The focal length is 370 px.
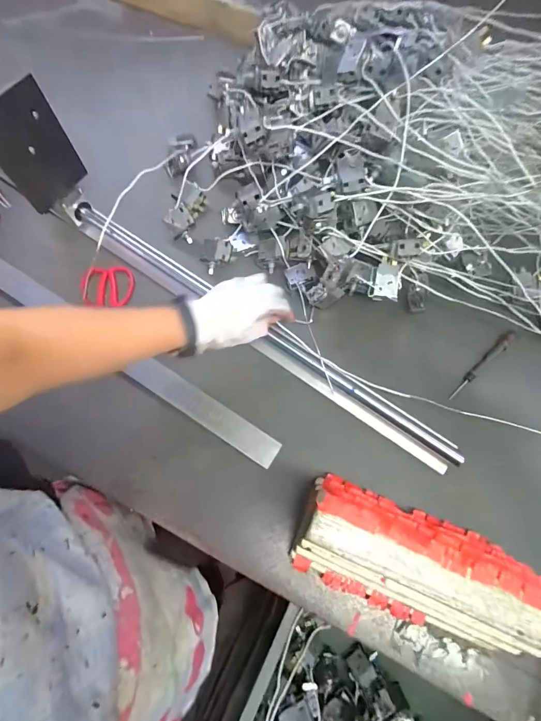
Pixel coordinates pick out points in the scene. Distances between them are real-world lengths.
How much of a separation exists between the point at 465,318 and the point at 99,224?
581 mm

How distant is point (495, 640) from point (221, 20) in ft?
3.562

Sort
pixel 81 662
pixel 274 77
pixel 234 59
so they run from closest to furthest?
1. pixel 81 662
2. pixel 274 77
3. pixel 234 59

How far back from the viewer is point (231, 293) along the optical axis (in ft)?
1.495

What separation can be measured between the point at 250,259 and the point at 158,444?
0.311 metres

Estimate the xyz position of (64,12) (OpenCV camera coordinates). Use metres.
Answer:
(-0.413, -0.697, 0.734)

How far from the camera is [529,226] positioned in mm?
506

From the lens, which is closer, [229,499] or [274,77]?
[229,499]

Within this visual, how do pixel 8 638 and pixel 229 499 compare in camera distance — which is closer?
pixel 8 638

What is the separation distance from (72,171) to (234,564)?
0.587 meters

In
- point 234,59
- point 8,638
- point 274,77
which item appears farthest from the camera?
point 234,59

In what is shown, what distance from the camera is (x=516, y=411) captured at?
1.621 ft

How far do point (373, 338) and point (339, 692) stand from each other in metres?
0.535

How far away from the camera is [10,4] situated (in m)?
0.723

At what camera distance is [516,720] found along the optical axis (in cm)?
38.2

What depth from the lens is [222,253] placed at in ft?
1.787

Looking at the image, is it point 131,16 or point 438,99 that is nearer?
point 438,99

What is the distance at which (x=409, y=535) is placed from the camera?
0.349 meters

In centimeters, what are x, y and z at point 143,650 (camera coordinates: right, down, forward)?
(-12.5, 28.5, 36.0)

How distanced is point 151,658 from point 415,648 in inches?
11.27

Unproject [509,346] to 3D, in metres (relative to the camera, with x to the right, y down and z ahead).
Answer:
(0.343, -0.020, 0.525)

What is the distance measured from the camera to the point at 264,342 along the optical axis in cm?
50.4

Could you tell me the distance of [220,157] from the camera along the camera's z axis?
1.962 ft
